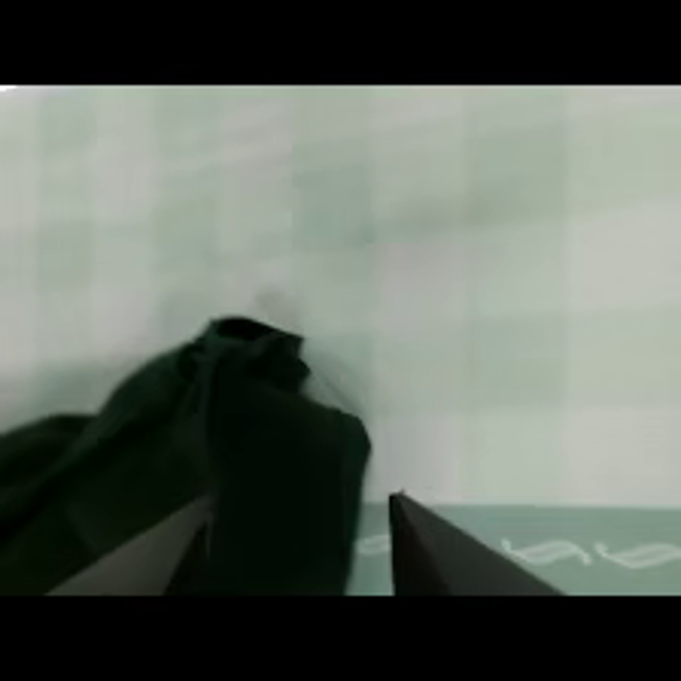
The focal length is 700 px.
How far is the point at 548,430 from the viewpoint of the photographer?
0.271 meters

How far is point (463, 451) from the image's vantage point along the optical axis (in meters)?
0.284

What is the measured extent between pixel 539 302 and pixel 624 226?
40 mm

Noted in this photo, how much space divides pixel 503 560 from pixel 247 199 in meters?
0.230

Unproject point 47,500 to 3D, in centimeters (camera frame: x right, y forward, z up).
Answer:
(-11.9, 33.5, -5.8)

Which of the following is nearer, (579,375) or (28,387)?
(579,375)

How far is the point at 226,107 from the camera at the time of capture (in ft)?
1.105

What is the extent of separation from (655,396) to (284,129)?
0.642ft

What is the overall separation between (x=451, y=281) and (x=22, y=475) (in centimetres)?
23.1

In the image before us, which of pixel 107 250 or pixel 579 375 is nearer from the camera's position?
pixel 579 375

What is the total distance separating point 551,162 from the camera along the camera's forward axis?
27.4 cm

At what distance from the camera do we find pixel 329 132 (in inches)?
12.34

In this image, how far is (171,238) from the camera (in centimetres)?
34.8

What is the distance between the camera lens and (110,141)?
1.198 feet

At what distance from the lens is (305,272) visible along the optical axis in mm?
316

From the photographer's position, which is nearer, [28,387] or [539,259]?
[539,259]

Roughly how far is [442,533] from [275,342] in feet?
0.515

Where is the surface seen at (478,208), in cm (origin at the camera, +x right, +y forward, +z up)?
(7.5, 28.5, 7.0)

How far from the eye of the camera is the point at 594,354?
0.265 metres

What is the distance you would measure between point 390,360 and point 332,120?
11.2 centimetres

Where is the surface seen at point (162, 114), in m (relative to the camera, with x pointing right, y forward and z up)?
(-0.067, 0.352, 0.134)
